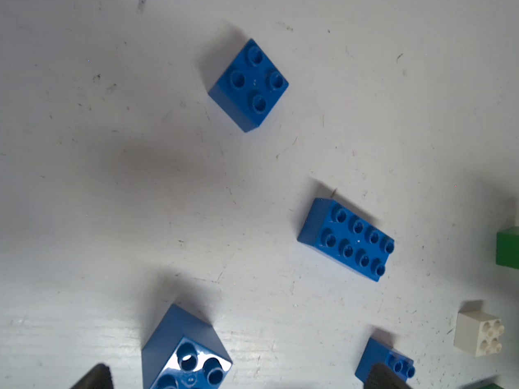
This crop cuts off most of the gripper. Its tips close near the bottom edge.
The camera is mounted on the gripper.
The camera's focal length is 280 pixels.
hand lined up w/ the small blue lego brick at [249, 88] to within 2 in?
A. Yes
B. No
B. No
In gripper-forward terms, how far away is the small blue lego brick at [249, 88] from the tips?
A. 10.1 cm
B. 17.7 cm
A. 10.1 cm
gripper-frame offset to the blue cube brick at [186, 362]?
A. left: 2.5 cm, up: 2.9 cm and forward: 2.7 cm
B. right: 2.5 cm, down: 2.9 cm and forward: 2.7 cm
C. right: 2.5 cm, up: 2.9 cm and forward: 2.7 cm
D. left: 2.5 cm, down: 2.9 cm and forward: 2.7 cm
D. left: 2.5 cm, down: 2.9 cm and forward: 2.7 cm
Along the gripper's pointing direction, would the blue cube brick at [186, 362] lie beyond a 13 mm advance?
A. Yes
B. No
A. Yes
